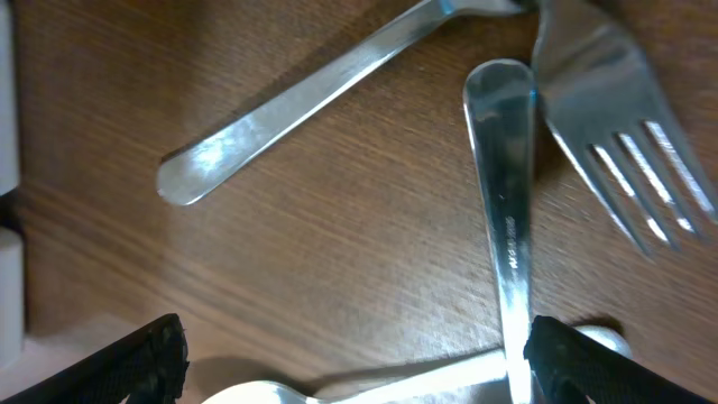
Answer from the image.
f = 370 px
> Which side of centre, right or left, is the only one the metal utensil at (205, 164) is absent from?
right
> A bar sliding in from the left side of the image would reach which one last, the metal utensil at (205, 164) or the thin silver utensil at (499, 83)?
the thin silver utensil
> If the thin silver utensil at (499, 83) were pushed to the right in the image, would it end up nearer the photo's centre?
no
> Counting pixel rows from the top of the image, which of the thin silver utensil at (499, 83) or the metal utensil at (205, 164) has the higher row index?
the metal utensil
